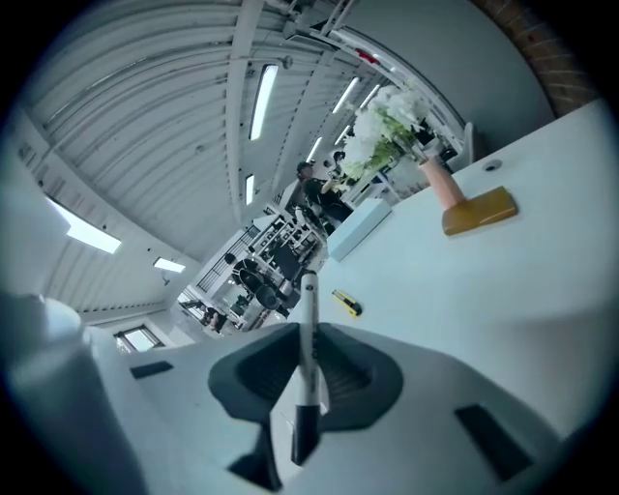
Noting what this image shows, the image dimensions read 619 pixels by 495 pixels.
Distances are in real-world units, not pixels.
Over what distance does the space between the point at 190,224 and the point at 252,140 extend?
2.27 metres

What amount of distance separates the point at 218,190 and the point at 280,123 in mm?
2131

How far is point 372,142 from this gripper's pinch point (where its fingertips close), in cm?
26.6

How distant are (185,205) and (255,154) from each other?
194.7cm

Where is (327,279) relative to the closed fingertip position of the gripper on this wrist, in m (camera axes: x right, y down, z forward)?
(0.077, 0.071, 0.513)

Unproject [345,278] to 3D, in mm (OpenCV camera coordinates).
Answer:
(120, 97, 493)

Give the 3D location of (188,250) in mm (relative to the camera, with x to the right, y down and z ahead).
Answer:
(-3231, -4, 3193)

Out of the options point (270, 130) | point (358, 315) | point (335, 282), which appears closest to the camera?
point (358, 315)

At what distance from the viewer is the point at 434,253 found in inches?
9.70

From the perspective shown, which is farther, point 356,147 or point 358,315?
point 358,315

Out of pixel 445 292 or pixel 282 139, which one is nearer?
pixel 445 292

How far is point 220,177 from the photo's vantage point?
2577 millimetres

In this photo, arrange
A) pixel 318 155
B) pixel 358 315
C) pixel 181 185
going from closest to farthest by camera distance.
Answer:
pixel 358 315, pixel 181 185, pixel 318 155

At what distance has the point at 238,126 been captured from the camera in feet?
5.76

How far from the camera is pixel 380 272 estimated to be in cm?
36.4

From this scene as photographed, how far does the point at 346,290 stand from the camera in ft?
1.44

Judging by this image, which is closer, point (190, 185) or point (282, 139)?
point (190, 185)

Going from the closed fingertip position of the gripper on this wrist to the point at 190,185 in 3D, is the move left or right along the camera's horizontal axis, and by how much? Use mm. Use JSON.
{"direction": "left", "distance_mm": 2097}

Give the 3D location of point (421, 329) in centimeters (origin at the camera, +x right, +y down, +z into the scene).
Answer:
(16.9, 12.0, 17.8)

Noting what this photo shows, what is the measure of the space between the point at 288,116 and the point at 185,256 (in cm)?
423.7

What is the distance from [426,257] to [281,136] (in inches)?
169.32

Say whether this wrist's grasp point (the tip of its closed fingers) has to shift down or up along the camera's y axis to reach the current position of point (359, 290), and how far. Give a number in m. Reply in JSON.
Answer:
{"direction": "down", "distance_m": 0.056}

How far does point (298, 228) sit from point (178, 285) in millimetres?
4282

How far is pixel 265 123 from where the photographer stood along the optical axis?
2.36 meters

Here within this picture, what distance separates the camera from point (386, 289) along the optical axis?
0.30m

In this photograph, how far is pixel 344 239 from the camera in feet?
1.97

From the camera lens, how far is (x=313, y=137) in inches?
165.10
